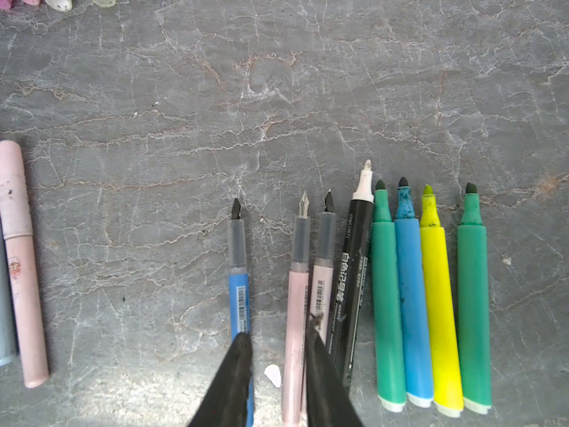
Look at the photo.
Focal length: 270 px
Work out how far the pink pen at (301,271) is from the blue pen at (239,255). In inches, please. Answer: 1.5
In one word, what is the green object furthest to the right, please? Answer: Marker
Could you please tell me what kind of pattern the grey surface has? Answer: It has a pattern of fine, irregular lines that look like cracks or marble veins.
If I'm looking through this camera, how far away is the black-and-white marker at (352,271)? In inches, please. Answer: 6.3
The black-and-white marker at (352,271) to pixel (388,422), how far? In inches, please. Answer: 3.4
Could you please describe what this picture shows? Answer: Several uncapped pens and markers in blue, pink, black, green and yellow lie on a cracked-looking grey surface, with more pens at the left edge and dark gripper fingers at the bottom.
